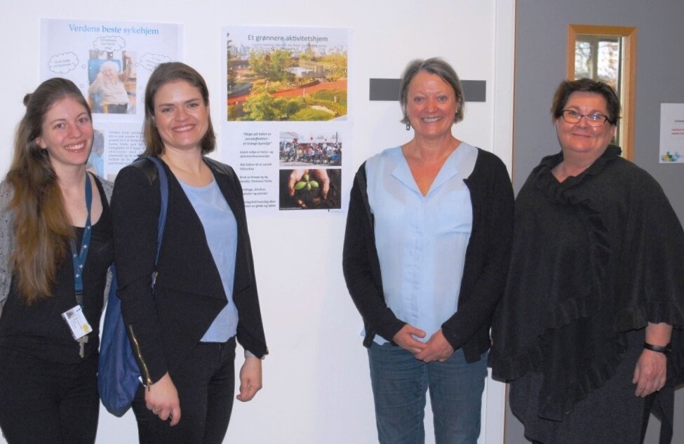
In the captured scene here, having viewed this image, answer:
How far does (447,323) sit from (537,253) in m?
0.37

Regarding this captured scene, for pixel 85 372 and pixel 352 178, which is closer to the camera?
pixel 85 372

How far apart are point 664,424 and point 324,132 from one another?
1537mm

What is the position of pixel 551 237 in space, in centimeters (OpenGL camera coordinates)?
(65, -5, -197)

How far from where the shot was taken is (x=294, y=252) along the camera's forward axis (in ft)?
8.05

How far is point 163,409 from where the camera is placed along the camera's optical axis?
64.5 inches

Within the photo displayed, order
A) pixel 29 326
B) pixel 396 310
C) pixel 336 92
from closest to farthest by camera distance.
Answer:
pixel 29 326 → pixel 396 310 → pixel 336 92

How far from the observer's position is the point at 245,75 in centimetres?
237

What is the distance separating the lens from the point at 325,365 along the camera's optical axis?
2520mm

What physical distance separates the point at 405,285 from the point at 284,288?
610 mm

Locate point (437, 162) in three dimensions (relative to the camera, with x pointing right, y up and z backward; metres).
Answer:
(0.31, 0.20, -2.08)

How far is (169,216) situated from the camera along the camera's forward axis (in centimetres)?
170

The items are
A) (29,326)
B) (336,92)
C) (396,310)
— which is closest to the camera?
(29,326)

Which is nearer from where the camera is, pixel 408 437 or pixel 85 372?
pixel 85 372

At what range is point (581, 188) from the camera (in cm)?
199

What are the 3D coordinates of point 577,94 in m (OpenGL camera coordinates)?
(0.75, 0.41, -2.02)

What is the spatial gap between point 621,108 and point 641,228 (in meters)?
0.88

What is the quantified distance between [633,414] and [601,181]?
73 cm

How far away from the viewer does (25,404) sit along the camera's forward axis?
5.42 ft

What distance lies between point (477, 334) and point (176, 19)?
1.54 m

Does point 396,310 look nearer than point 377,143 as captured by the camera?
Yes

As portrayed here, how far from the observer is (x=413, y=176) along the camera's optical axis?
2.08m

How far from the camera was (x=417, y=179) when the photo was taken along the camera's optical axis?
2.07m
